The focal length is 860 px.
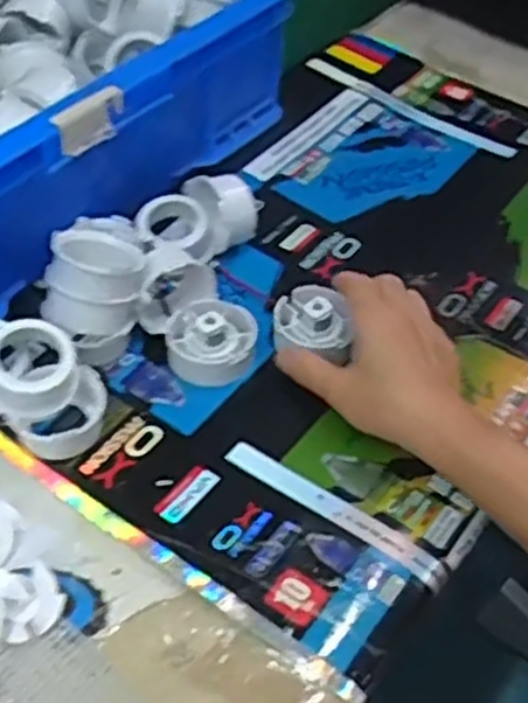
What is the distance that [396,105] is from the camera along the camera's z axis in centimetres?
74.7

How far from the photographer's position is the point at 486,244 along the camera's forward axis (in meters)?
0.62

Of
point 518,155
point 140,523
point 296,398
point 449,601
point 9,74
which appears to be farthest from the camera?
point 449,601

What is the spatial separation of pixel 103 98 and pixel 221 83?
139 mm

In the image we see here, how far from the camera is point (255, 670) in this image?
0.41 meters

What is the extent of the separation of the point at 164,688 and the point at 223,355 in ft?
0.66

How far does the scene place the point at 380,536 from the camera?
1.509ft

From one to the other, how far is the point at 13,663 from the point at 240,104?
0.43m

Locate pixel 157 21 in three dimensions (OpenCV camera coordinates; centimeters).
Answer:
(-7.5, -23.2, 60.8)

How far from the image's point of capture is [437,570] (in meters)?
0.45

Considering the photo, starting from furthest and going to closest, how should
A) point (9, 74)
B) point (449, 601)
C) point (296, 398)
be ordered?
point (449, 601), point (9, 74), point (296, 398)

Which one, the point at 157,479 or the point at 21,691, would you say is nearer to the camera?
the point at 21,691

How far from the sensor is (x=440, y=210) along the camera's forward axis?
651mm

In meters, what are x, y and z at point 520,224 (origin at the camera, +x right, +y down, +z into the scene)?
(0.190, -0.094, 0.638)

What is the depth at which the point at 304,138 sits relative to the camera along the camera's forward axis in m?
0.72

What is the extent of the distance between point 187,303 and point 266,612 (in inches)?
8.33

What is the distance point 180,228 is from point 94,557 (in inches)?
10.18

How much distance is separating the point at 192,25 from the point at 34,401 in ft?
1.02

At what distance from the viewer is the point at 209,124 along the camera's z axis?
64.2cm

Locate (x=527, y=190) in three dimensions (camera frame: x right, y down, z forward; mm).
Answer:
(203, -123, 662)

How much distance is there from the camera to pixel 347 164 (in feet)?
2.28

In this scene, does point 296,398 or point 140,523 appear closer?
point 140,523

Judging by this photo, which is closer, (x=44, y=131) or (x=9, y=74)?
(x=44, y=131)
